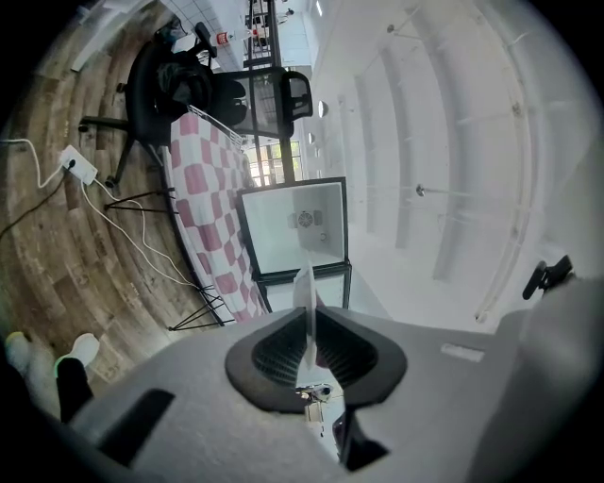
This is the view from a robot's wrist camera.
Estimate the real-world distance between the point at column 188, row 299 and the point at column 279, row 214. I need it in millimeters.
1144

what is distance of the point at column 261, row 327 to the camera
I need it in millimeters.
75

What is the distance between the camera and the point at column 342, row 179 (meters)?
0.595

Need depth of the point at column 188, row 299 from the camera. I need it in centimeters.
101.4

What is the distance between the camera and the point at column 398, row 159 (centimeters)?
281.7

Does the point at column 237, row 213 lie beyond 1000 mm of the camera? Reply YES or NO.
NO

